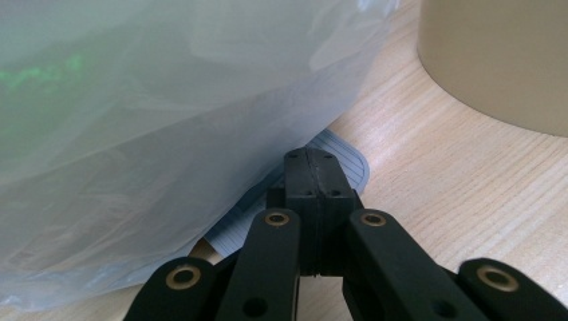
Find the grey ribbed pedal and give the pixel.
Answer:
(351, 171)

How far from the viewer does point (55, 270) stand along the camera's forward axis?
7.0 centimetres

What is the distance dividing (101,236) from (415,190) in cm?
11.1

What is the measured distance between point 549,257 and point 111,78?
135 mm

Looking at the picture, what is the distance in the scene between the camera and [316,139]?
0.131m

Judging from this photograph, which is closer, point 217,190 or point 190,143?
point 190,143

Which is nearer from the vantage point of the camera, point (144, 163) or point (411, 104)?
point (144, 163)

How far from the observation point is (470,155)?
0.125m

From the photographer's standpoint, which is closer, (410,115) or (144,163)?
(144,163)

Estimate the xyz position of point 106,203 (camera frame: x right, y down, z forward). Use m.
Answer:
(-0.038, 0.009, 0.062)

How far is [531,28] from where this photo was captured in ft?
0.352

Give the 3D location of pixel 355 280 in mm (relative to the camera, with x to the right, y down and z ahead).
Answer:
(18, 29, 70)

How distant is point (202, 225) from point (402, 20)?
19.5 centimetres

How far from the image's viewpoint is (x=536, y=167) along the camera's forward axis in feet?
0.384

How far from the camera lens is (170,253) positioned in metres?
0.086

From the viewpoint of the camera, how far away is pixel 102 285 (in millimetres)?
83

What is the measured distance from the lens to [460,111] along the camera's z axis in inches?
5.56
